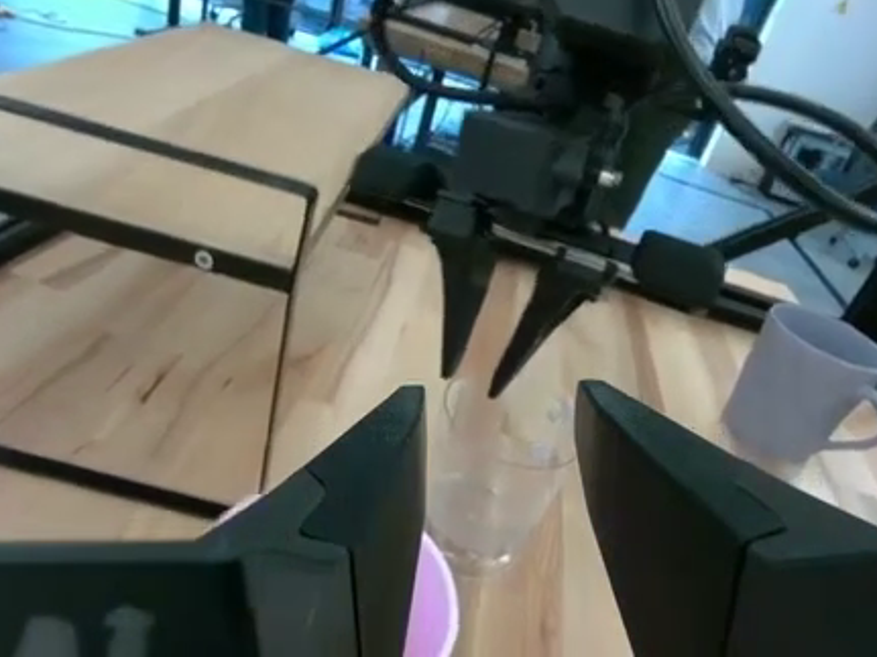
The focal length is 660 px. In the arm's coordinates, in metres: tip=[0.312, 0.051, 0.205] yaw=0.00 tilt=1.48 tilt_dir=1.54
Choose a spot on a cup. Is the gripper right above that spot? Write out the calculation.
Cup: at (819, 365)
Spot straight below the gripper: below the image
Offset right in the image ≈ 0.300 m
Offset up in the image ≈ 0.313 m
Image right, in the arm's axes = (cos(yaw), sin(yaw)) = (cos(0.00), sin(0.00)) = (1.000, 0.000)
Image up, in the arm's axes = (-sin(yaw), cos(yaw)) = (0.000, 1.000)
Move = offset right · image right + offset up · image up = 0.300 · (1.000, 0.000) + 0.313 · (0.000, 1.000) = (0.300, 0.313) m
Goal = tip + move = (0.312, 0.051) + (0.300, 0.313) = (0.612, 0.364) m
Length of the move = √(0.300² + 0.313²) = 0.434 m
Lined up (within 0.02 m)? 0.434 ≥ 0.02, so no
